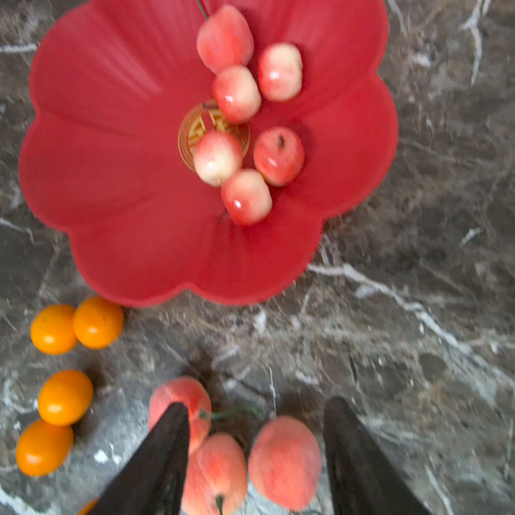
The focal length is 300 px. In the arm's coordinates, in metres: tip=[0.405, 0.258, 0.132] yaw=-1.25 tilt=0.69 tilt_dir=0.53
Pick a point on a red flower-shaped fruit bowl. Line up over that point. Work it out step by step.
Red flower-shaped fruit bowl: at (106, 165)
Going straight down, the gripper lands at: (286, 362)
Offset right in the image ≈ -0.138 m
Offset up in the image ≈ 0.136 m
Image right, in the arm's axes = (cos(yaw), sin(yaw)) = (cos(-1.25), sin(-1.25)) = (0.315, -0.949)
Image up, in the arm's axes = (-sin(yaw), cos(yaw)) = (0.949, 0.315)
Move = offset right · image right + offset up · image up = -0.138 · (0.315, -0.949) + 0.136 · (0.949, 0.315) = (0.086, 0.174) m
New position = tip + move = (0.405, 0.258) + (0.086, 0.174) = (0.491, 0.432) m
Distance to move = √(0.086² + 0.174²) = 0.194 m
Lined up to begin with (within 0.02 m)? 0.194 ≥ 0.02, so no
